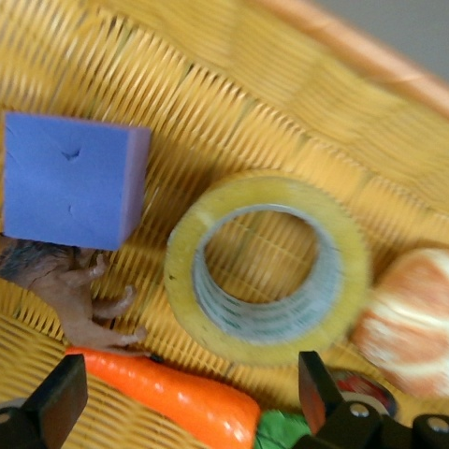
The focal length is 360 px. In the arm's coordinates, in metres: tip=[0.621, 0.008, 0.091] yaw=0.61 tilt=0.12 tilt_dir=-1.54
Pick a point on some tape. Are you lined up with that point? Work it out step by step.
Tape: at (266, 269)
Where the gripper would land: (201, 322)
Offset right in the picture ≈ 0.038 m
Offset up in the picture ≈ 0.015 m
Picture right, in the arm's axes = (cos(yaw), sin(yaw)) = (cos(0.61), sin(0.61)) = (0.820, 0.573)
Picture up, in the arm's axes = (-sin(yaw), cos(yaw)) = (-0.573, 0.820)
Move = offset right * picture right + offset up * picture up = 0.038 * (0.820, 0.573) + 0.015 * (-0.573, 0.820) = (0.023, 0.034) m
Goal = tip + move = (0.621, 0.008) + (0.023, 0.034) = (0.644, 0.042) m
Distance to move = sqrt(0.023^2 + 0.034^2) = 0.041 m
Lined up (within 0.02 m)? 0.041 >= 0.02, so no
